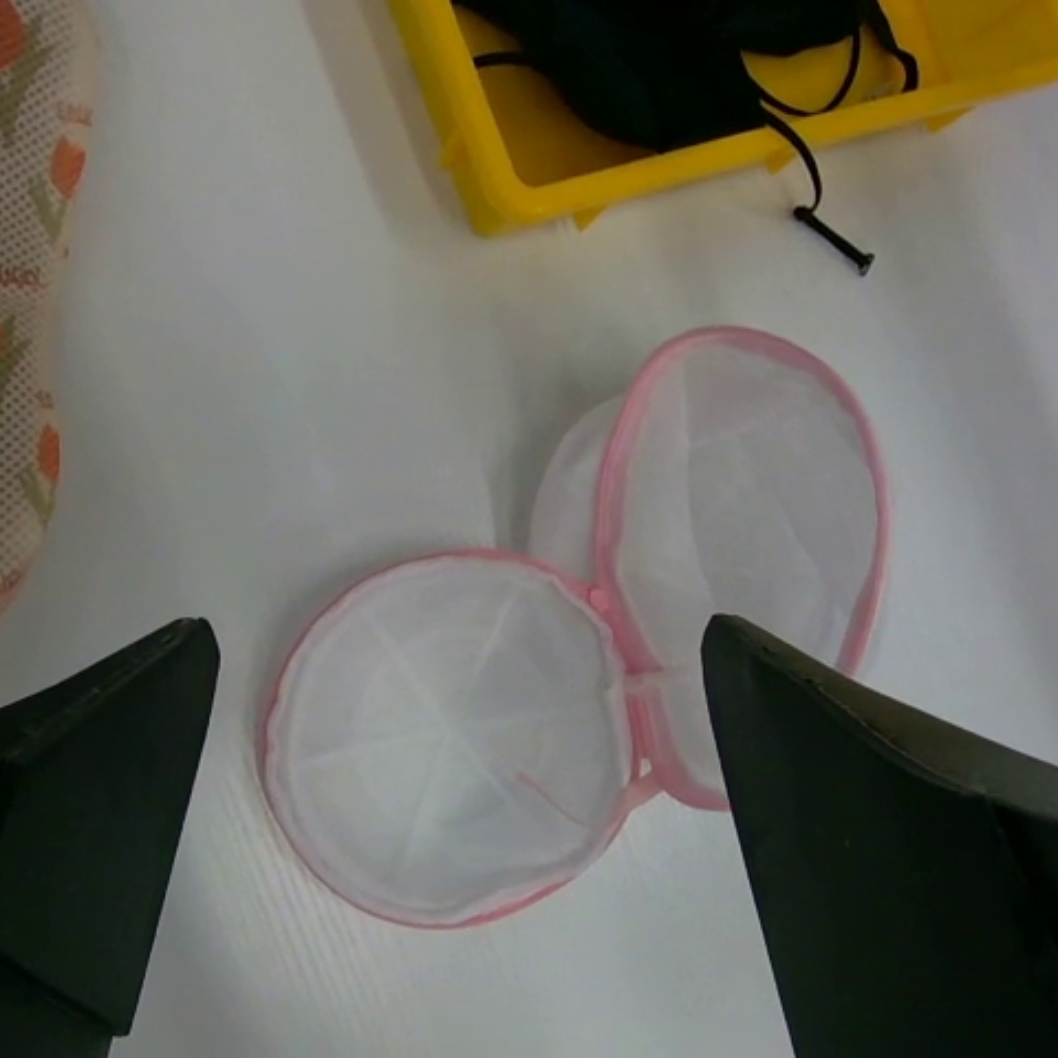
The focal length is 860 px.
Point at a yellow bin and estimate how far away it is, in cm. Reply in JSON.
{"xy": [1003, 45], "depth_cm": 48.3}
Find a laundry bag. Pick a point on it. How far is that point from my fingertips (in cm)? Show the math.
Where the fingertips would meet: at (455, 641), depth ≈ 14.9 cm
Laundry bag: at (470, 721), depth ≈ 38.3 cm
Ahead = object depth − fingertip depth = 38.3 − 14.9 = 23.4 cm
Right of the fingertips ≈ 0.8 cm
Down from the fingertips ≈ 6.6 cm
Distance = √(ahead² + right² + down²) = √(23.4² + 0.8² + 6.6²) = 24.3 cm
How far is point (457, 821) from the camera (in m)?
0.377
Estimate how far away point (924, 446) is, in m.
0.483
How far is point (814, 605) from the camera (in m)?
0.399
